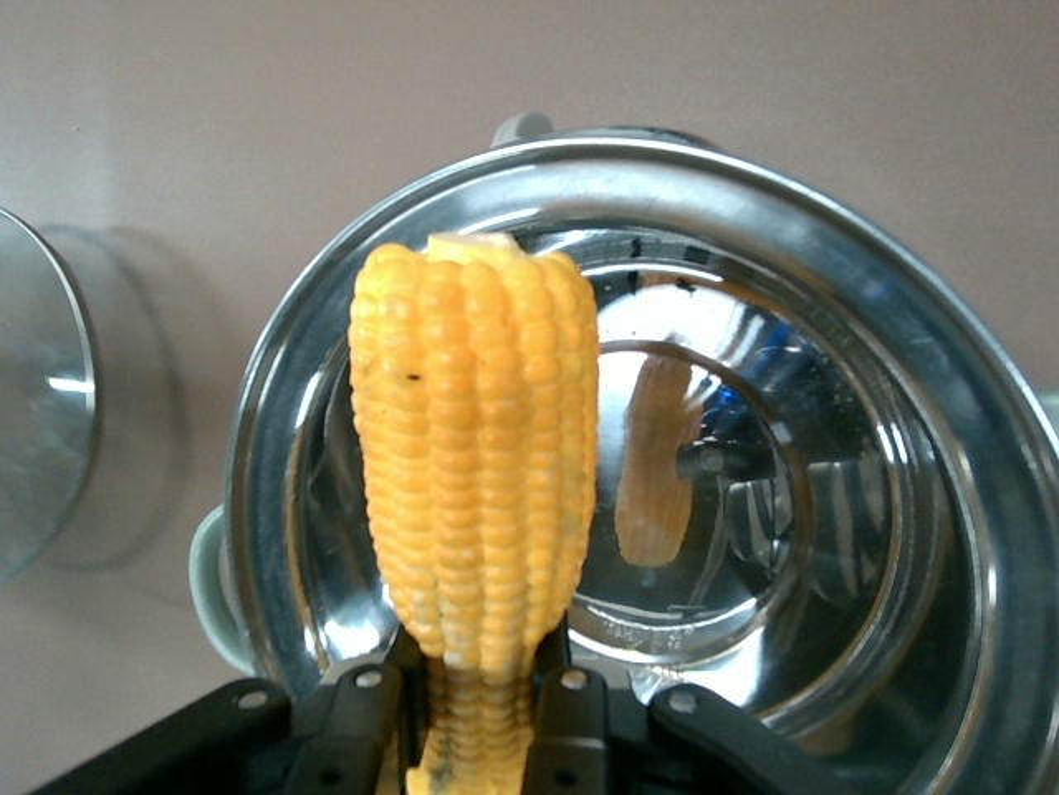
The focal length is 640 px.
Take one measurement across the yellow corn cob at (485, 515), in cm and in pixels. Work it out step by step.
Actual size: about 4.2 cm
Edge pixels: (369, 515), (591, 515)
Size in pixels = 591 - 369 = 222 px
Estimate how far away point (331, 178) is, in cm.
34.6
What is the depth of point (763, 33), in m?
0.259
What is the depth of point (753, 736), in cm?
10.1
